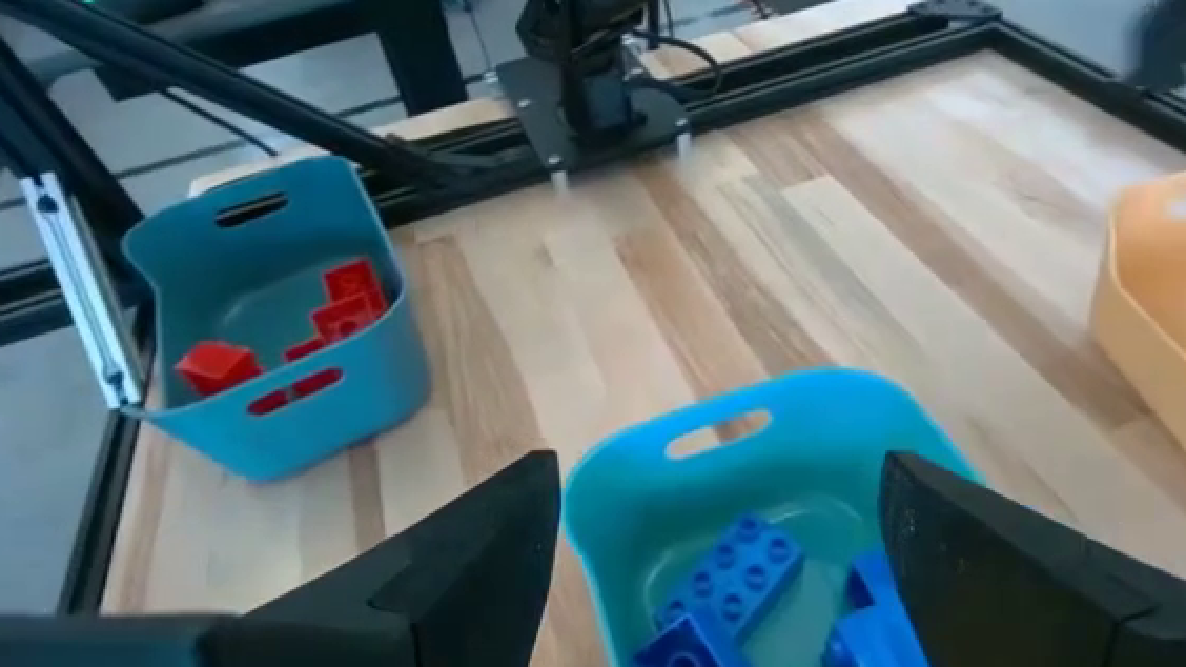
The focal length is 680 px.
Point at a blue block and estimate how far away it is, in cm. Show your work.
Location: (737, 583)
Edge pixels: (701, 562), (762, 614)
Size in the image = sqrt((762 - 701)^2 + (614 - 562)^2) = 80 px
True size: about 3.3 cm
Depth = focal length * true size / size in the image = 680 * 3.3 / 80 = 28.1 cm
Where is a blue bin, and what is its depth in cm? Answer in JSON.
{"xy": [236, 249], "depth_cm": 46.3}
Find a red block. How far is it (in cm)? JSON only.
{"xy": [217, 365], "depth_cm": 36.2}
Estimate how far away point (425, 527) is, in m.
0.077
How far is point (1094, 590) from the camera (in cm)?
6.3
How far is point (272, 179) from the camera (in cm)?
45.5
